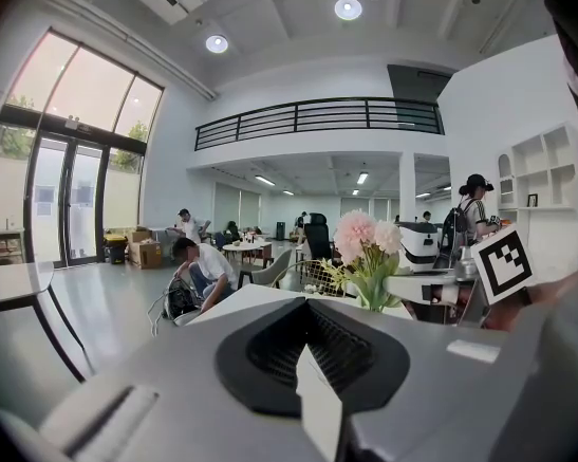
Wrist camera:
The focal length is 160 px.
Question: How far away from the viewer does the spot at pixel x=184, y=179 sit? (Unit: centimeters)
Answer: 398.7 centimeters

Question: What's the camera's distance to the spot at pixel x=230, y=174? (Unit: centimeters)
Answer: 566.0 centimeters

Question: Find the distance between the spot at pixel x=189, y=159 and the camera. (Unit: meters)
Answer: 3.995 meters

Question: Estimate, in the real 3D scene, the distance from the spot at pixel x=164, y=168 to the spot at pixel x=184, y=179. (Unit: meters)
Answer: 0.666 meters

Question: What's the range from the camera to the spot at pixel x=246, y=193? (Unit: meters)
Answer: 6.730 meters

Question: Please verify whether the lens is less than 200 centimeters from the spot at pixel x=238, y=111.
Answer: no

